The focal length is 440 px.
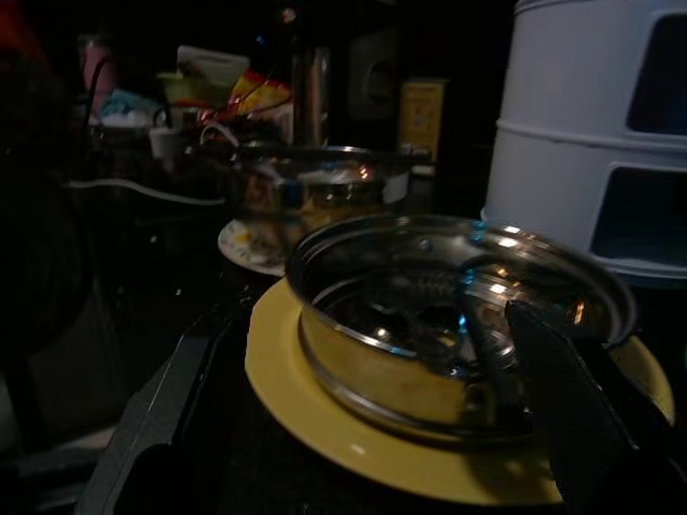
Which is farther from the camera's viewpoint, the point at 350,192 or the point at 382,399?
the point at 350,192

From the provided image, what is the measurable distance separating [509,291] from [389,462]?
0.139 metres

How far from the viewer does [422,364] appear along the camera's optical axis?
165 millimetres

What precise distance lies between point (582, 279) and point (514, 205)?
0.574 ft

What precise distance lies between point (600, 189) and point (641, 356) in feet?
0.505

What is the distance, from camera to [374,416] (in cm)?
18.7

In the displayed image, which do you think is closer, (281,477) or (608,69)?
(281,477)

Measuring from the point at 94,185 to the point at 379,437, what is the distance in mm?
543

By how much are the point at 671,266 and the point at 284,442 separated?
0.336 m

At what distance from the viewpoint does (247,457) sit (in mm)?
187

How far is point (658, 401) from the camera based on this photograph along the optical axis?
193mm

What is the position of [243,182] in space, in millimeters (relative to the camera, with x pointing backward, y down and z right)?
(-344, -53, -80)

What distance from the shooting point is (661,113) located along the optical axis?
30.9cm

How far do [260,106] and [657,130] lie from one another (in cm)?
67.9

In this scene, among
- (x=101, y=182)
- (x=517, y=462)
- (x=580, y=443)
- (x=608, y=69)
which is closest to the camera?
(x=580, y=443)

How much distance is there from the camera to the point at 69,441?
7.84 inches

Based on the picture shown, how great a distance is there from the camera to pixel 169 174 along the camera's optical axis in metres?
0.525

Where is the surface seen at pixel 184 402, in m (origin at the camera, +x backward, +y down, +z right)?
(-0.070, 0.025, -0.026)

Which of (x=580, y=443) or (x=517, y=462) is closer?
(x=580, y=443)

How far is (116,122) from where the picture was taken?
92.5 centimetres

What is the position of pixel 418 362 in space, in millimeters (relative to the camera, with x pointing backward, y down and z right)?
(-165, 43, 28)

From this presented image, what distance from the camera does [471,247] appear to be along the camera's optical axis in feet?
0.946

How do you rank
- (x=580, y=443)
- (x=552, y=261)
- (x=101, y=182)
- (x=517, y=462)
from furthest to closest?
(x=101, y=182)
(x=552, y=261)
(x=517, y=462)
(x=580, y=443)
